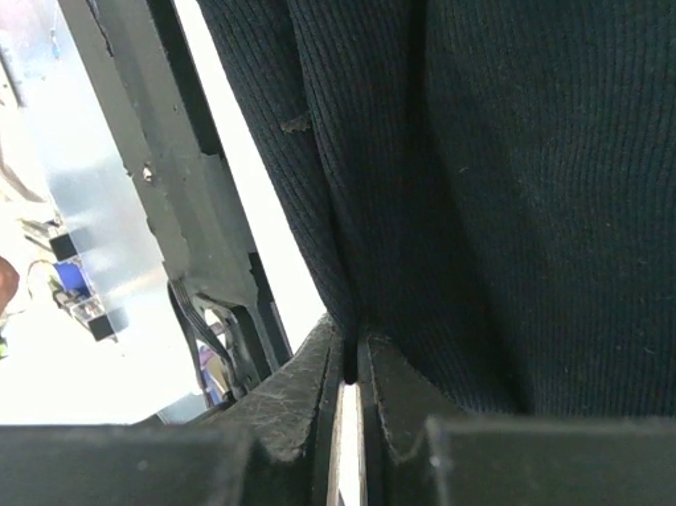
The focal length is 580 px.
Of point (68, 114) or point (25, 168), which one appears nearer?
point (68, 114)

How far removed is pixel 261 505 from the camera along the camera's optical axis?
0.047 metres

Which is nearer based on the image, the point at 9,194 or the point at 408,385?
the point at 408,385

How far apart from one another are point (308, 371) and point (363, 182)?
50 millimetres

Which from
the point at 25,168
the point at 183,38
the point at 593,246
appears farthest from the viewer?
the point at 25,168

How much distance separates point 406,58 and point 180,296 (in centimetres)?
28.3

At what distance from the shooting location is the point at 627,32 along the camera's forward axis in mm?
102

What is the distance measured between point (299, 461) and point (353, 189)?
0.080m

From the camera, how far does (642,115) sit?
0.105 metres

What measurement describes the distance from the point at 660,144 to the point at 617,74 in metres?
0.016

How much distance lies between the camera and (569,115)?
11.7 centimetres

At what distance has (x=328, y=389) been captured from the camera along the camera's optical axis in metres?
0.107

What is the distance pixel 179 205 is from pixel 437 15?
0.837 ft

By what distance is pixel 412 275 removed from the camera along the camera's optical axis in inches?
6.13

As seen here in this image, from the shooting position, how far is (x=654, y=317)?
0.117 metres

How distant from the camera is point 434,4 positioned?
0.131m

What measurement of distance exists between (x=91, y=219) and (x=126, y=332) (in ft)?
0.602

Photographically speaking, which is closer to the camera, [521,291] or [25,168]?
[521,291]

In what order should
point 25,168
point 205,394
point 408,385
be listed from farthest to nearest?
point 25,168
point 205,394
point 408,385

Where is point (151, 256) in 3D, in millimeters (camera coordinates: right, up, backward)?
(-148, -3, -463)

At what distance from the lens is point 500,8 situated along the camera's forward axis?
119 millimetres

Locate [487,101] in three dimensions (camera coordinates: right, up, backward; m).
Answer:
(0.035, 0.035, -0.132)

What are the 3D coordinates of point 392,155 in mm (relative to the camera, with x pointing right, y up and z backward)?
(13, 24, -140)
